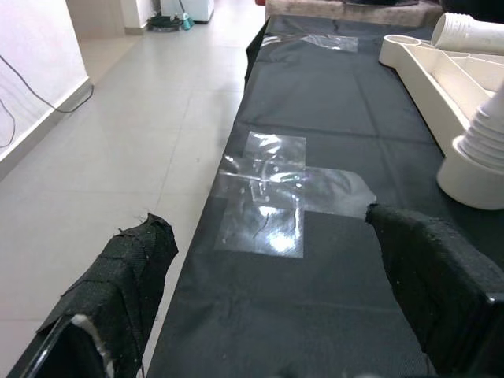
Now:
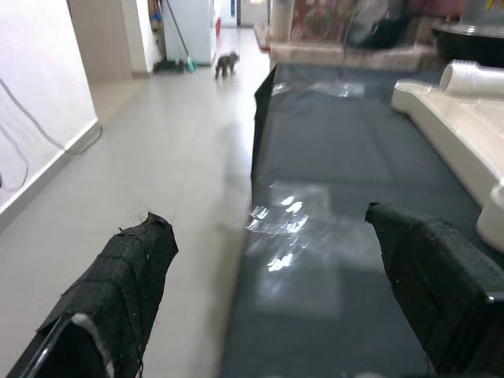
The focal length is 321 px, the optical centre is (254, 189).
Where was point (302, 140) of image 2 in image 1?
[286, 90]
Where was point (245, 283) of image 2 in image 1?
[212, 223]
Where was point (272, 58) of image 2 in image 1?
[267, 11]
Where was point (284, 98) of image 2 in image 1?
[274, 48]
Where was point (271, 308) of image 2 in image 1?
[235, 246]
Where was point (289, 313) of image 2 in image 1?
[253, 252]
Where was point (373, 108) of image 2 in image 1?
[365, 61]
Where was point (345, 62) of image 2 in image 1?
[344, 17]
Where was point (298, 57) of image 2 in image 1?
[294, 10]
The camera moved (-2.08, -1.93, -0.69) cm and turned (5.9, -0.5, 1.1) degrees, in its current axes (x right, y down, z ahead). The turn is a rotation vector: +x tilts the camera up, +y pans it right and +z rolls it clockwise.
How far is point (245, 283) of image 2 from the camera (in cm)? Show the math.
Match in image 1: (212, 223)
Lens distortion: small
Corrected for the turn = (212, 223) rotated by (-5.9, 0.5, -1.1) degrees = (215, 258)
Parallax in x = 215 − 245 = -30 px
Pixels from centre = 215 − 254 = -39 px
Depth = (focal length × move right − pixels from centre × move ahead) / parallax = (321 × (-2.08) − (-39) × (-0.69)) / (-30) = (-667.68 − 26.91) / (-30) = -694.59 / (-30) = 23.2 cm
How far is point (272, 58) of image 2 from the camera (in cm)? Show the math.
Match in image 1: (267, 11)
Lens distortion: small
Corrected for the turn = (267, 11) rotated by (-5.9, 0.5, -1.1) degrees = (266, 52)
Parallax in x = 266 − 272 = -6 px, too small to triangulate
Estimated depth ≈ 107.5 cm
